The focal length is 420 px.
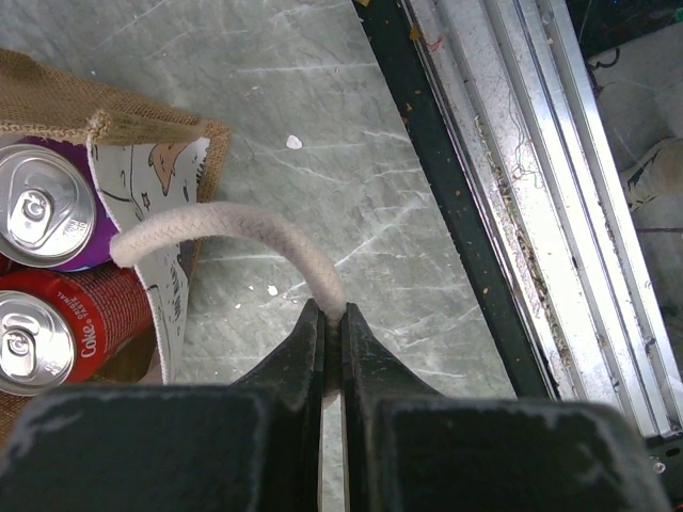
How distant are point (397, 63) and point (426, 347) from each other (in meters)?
0.205

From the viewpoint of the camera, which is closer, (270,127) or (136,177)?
(136,177)

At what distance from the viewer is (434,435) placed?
3.8 cm

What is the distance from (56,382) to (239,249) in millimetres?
137

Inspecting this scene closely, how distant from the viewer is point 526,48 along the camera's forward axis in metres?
0.267

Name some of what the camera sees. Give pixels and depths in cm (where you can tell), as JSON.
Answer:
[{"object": "red cola can", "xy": [47, 333], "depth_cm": 19.4}, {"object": "cream rope handle", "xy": [228, 223]}]

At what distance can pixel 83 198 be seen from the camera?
18.0cm

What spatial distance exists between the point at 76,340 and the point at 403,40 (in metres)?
0.267

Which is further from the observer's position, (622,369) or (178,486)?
(622,369)

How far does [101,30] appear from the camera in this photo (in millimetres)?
269

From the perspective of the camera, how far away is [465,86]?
10.77 inches

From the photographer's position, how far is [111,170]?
151 millimetres

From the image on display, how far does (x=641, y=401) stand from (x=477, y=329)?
14.5 centimetres

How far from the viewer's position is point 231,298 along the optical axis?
30.9 cm

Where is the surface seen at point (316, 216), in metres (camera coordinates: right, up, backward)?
(-0.017, 0.030, -0.294)

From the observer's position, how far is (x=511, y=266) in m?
0.302

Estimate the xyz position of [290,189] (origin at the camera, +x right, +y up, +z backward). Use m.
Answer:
(-0.034, 0.048, -0.290)

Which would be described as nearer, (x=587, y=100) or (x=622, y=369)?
(x=587, y=100)
